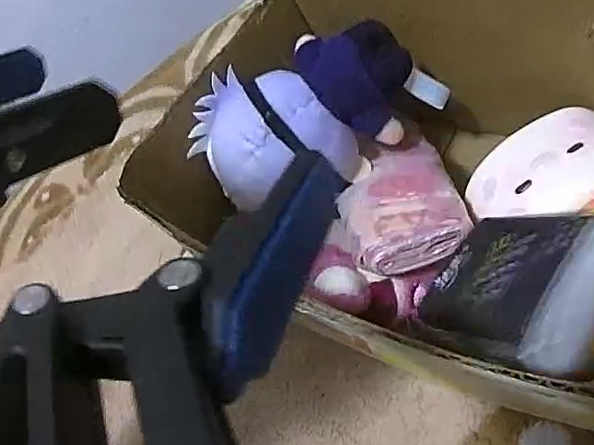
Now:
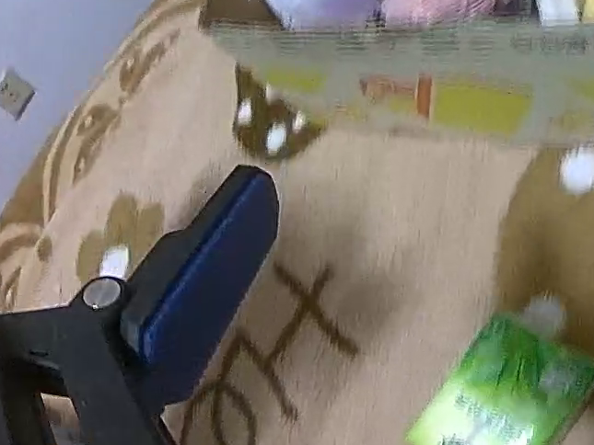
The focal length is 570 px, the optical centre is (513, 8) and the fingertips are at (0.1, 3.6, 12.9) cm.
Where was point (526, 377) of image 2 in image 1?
out of view
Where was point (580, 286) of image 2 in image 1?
out of view
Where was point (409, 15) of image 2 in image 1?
[360, 236]
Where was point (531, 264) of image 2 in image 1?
out of view
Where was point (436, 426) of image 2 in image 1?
out of view
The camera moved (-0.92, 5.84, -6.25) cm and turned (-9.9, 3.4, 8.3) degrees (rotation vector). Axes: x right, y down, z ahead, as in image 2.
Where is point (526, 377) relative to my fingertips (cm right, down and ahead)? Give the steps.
Match in image 1: out of view, so can't triangulate
Depth ≈ 18.7 cm
Right of the camera ≈ 0.5 cm
Down from the camera ≈ 14.3 cm
Offset = (right, down, depth) - fingertips = (0.5, 14.3, 18.7) - (0.1, 3.6, 12.9) = (0.4, 10.7, 5.8) cm
Would closing now pinch that exact spot? no
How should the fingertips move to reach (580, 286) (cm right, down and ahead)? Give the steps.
Match in image 1: out of view, so can't triangulate
Depth ≈ 22.9 cm
Right of the camera ≈ 3.0 cm
Down from the camera ≈ 12.3 cm
Offset = (right, down, depth) - fingertips = (3.0, 12.3, 22.9) - (0.1, 3.6, 12.9) = (2.9, 8.7, 10.0) cm
Would closing now pinch that exact spot? no
